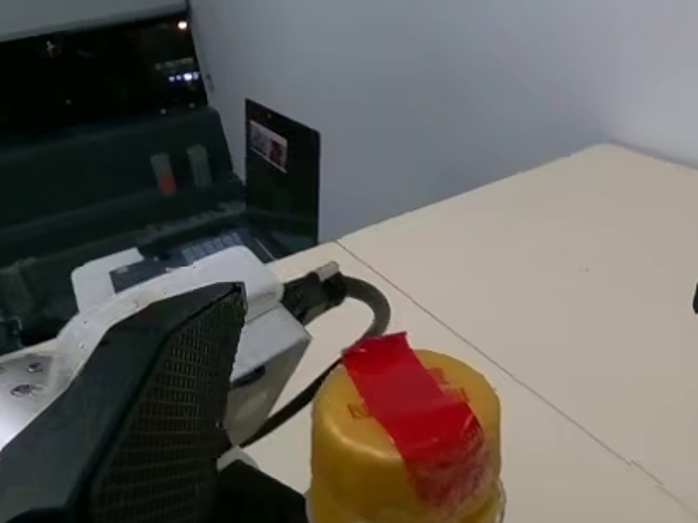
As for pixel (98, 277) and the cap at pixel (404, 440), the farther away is pixel (98, 277).
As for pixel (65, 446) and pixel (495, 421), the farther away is pixel (495, 421).
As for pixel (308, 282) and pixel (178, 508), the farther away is pixel (308, 282).
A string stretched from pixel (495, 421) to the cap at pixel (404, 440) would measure 14 mm.
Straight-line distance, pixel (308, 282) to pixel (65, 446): 137 mm.
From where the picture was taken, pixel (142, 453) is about 69 mm away.
